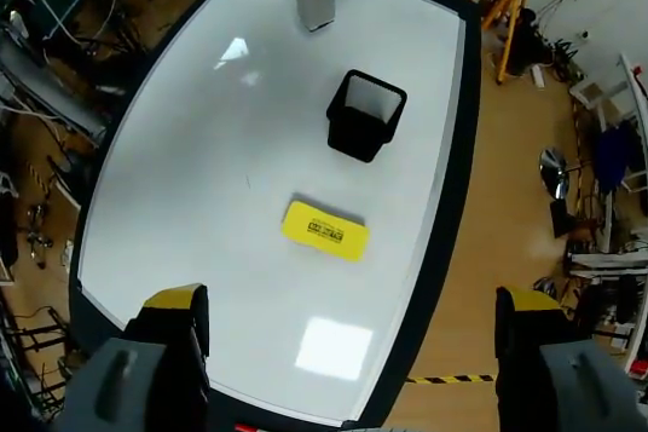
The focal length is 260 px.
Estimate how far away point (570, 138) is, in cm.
147.8
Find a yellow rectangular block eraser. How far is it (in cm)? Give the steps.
Pixel: (341, 237)
Opposite edges: (286, 217), (364, 246)
Apparent size = √((364 − 286)² + (246 − 217)²) = 83 px
True size ≈ 10.7 cm
Depth = focal length × true size / apparent size = 260 × 10.7 / 83 = 33.5 cm
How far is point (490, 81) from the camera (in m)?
1.46
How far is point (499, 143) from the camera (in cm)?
134.8
